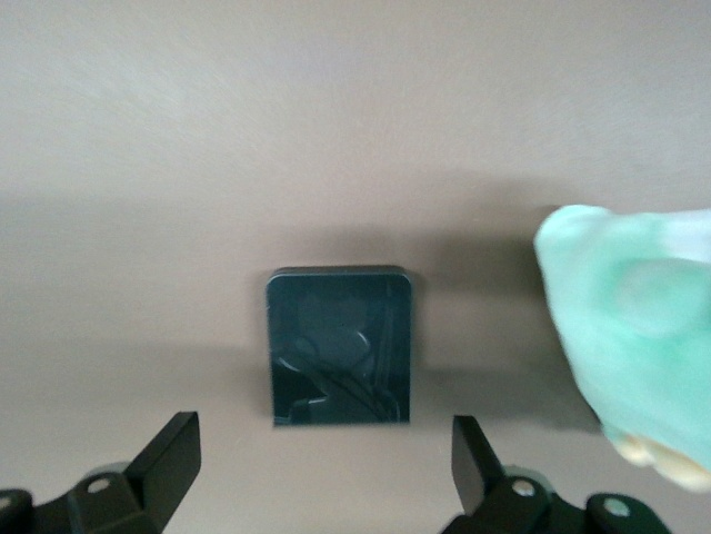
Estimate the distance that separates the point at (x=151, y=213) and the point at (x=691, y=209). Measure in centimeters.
Approximately 27.6 cm
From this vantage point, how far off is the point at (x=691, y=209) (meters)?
Approximately 0.222 m
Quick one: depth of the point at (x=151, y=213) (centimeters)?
Approximately 21.2 cm
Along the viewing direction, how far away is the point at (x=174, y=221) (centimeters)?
Approximately 21.3 cm
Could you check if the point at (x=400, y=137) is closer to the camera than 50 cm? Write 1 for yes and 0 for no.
1
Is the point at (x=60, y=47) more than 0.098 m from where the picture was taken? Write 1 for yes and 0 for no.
1
